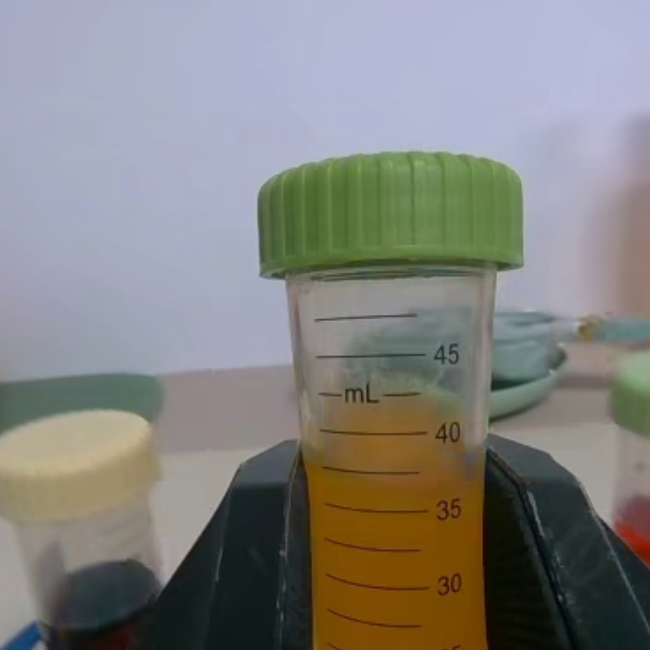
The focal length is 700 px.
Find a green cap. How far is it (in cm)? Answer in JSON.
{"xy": [384, 206], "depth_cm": 7.6}
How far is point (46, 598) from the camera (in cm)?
14.9
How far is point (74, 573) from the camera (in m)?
0.15
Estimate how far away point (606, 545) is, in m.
0.07
